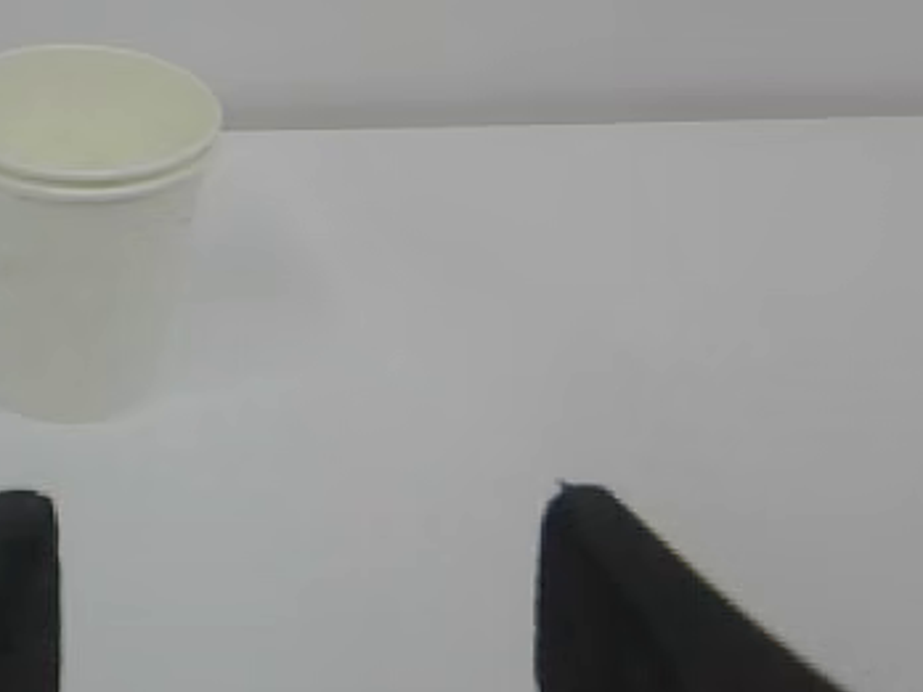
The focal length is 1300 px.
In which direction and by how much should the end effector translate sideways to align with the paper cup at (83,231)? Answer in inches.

2 inches to the left

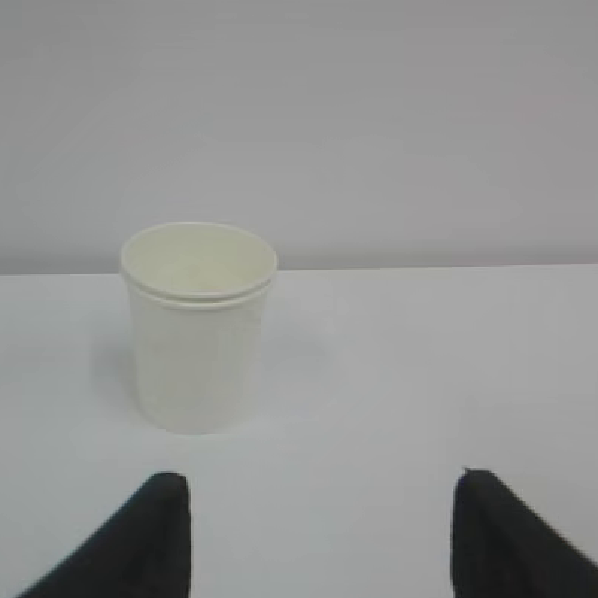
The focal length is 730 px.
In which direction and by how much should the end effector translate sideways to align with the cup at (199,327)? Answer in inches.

2 inches to the left

